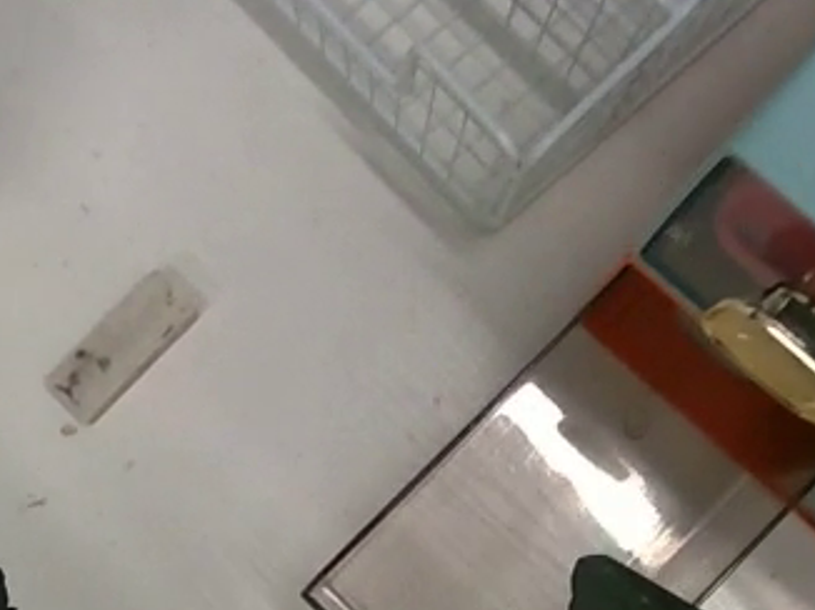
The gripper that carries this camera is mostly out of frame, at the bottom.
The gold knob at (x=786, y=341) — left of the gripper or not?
No.
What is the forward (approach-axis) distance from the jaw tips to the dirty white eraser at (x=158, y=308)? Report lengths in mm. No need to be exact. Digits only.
171
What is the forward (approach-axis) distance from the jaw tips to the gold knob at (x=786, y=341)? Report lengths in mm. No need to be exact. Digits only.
73
